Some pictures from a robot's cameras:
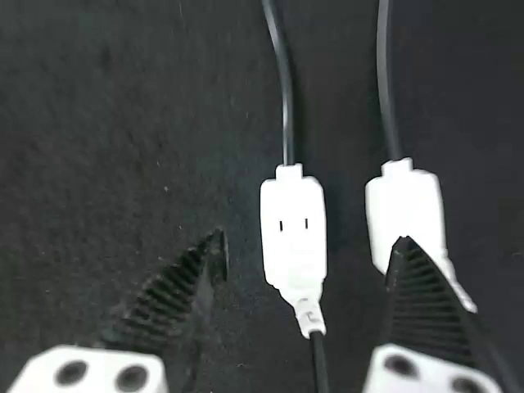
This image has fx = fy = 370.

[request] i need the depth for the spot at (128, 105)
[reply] 168 mm.
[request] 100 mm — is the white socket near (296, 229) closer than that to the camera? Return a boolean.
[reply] False
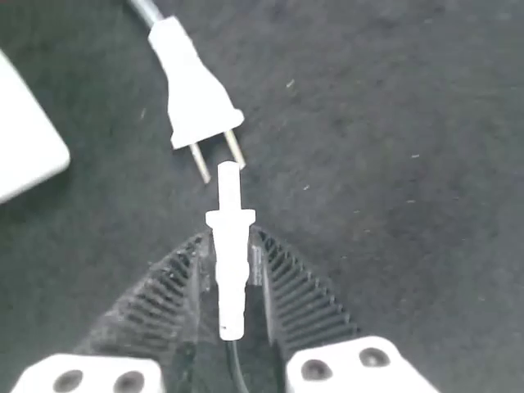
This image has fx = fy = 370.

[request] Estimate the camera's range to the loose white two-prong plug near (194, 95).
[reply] 123 mm.
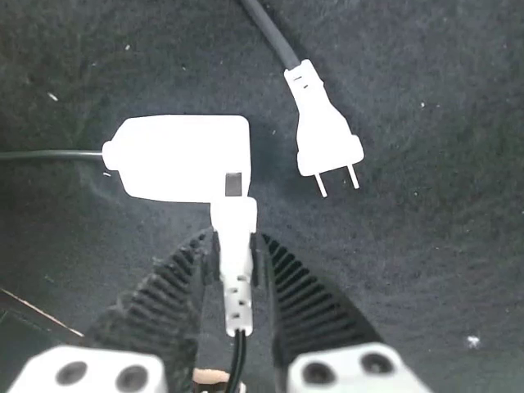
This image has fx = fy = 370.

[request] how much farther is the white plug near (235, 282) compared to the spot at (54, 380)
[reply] 57 mm.
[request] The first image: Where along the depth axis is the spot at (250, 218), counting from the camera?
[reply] 186 mm.
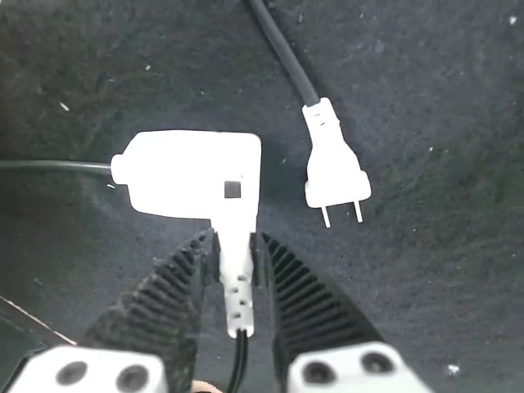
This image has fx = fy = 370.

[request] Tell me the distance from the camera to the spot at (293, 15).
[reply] 114 mm.
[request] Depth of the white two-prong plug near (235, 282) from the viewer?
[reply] 129 mm.
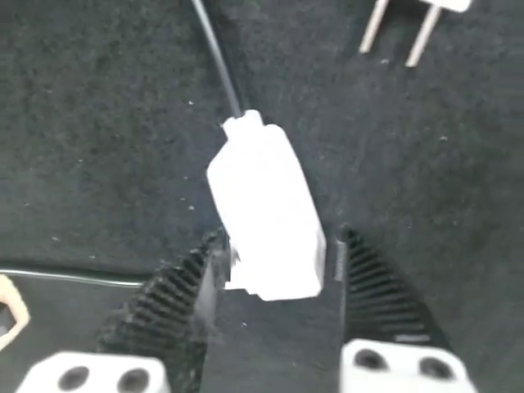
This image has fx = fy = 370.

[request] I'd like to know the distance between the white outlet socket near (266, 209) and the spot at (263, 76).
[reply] 41 mm.
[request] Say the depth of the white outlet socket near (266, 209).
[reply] 118 mm.
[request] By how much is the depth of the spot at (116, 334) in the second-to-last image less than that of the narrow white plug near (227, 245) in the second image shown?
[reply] 32 mm.
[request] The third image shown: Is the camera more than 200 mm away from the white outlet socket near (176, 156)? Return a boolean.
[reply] False
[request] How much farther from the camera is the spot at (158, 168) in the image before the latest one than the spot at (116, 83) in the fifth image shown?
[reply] 20 mm.
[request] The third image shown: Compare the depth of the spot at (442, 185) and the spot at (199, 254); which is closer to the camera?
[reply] The spot at (199, 254).
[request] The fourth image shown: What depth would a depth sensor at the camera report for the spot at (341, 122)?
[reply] 133 mm.
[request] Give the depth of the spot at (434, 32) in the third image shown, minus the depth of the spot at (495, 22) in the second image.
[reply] -32 mm.
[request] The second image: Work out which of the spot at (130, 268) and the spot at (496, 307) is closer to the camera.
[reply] The spot at (130, 268).
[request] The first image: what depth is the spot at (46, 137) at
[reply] 169 mm.
